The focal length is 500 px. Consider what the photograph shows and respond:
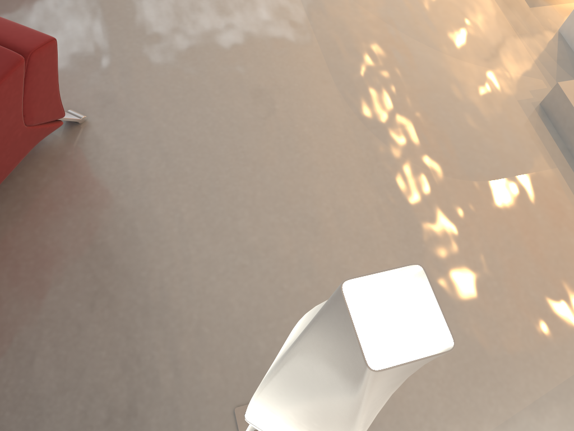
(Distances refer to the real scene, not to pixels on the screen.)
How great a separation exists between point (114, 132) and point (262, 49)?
1082 mm

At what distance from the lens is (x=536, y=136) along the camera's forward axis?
309 cm

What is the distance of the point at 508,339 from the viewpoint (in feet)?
8.06

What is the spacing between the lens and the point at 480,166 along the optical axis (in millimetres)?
2933

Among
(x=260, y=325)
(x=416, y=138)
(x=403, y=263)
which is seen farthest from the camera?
(x=416, y=138)

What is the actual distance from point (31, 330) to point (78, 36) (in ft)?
5.98

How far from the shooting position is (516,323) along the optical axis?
8.20ft

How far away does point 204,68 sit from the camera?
3.06 meters

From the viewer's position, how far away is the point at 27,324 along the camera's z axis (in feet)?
7.36

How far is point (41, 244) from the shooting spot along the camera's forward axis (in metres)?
2.42

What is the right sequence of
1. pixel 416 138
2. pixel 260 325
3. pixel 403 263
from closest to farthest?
pixel 260 325, pixel 403 263, pixel 416 138

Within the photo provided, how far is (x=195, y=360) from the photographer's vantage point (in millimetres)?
2249

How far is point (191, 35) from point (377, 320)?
2.80 meters

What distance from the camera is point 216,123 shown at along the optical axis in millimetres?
2876

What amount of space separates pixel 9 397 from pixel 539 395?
2375 millimetres

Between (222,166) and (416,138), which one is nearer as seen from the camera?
(222,166)

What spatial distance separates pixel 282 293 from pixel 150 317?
25.0 inches

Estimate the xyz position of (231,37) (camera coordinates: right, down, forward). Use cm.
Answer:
(-36, -114, 320)

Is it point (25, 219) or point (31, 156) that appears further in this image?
point (31, 156)

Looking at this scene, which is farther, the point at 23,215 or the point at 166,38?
the point at 166,38

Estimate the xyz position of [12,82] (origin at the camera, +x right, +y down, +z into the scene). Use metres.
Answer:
(-1.11, -0.54, 2.02)

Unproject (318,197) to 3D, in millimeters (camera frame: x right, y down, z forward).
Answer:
(170, -100, 2718)

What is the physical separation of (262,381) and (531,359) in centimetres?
199
